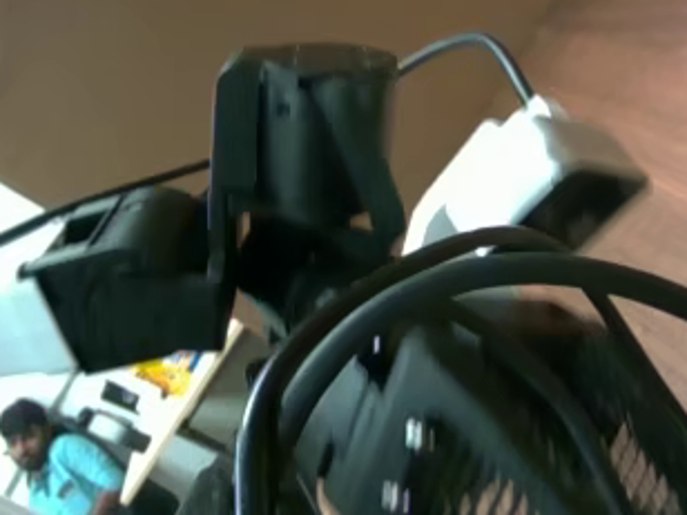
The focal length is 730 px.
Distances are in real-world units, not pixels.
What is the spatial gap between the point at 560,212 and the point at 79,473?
260.5cm

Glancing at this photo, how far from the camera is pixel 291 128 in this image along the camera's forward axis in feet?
0.88

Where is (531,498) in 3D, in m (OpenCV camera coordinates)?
(0.045, 0.058, 0.184)

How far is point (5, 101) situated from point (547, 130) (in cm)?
84.4

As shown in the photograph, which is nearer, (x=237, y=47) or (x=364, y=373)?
(x=364, y=373)

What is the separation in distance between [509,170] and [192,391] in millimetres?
2137

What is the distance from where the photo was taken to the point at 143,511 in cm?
254.9

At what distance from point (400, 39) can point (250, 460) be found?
833 millimetres

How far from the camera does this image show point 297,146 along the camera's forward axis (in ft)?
0.89

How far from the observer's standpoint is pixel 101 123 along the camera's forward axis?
2.903ft

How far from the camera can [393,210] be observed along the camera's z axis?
0.937ft

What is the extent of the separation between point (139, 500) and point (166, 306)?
252.0 centimetres

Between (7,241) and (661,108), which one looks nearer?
(7,241)

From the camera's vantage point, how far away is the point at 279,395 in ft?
0.29

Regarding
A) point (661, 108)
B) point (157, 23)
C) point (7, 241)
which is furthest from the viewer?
point (157, 23)

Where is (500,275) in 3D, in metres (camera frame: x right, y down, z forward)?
(0.021, 0.002, 0.102)

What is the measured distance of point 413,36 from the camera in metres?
0.86

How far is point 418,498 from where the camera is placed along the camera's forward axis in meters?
0.20

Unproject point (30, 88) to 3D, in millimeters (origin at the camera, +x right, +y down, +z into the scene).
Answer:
(-397, -215, 870)

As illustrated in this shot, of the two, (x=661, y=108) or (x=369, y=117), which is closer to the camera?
(x=369, y=117)

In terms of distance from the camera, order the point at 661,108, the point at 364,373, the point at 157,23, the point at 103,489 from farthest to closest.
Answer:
the point at 103,489 > the point at 157,23 > the point at 661,108 > the point at 364,373

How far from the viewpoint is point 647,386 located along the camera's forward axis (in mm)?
233

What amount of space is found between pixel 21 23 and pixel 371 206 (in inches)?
29.28
